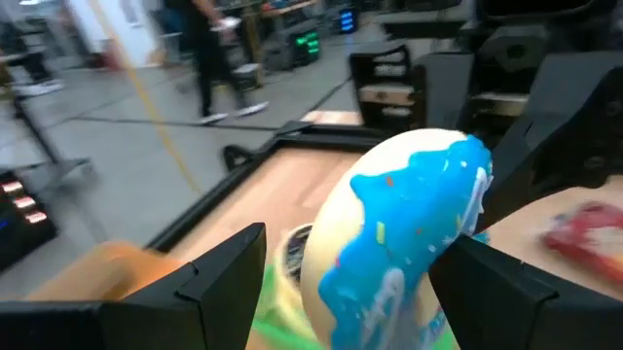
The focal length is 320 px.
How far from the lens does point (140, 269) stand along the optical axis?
0.32m

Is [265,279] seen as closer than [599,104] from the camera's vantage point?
No

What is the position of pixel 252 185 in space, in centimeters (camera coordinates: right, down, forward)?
(-9.8, 1.1, 50.6)

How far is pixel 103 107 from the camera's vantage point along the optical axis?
4.62m

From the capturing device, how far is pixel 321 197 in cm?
44.7

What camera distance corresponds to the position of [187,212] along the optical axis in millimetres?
442

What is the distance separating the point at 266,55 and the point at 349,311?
16.592 feet

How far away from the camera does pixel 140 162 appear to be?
2802mm

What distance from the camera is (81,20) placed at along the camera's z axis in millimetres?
5198

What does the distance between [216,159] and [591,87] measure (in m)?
2.68

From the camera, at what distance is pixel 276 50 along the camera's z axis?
475.8cm

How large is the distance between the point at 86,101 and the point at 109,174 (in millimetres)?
2958

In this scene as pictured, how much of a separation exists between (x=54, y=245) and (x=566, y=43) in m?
2.56

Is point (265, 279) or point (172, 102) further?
point (172, 102)

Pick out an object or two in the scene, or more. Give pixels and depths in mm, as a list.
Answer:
- doughnut (399, 233): 80 mm

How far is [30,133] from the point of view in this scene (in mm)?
2578

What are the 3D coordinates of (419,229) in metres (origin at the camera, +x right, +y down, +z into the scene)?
(0.027, 0.013, 0.081)

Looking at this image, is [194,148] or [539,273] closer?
[539,273]
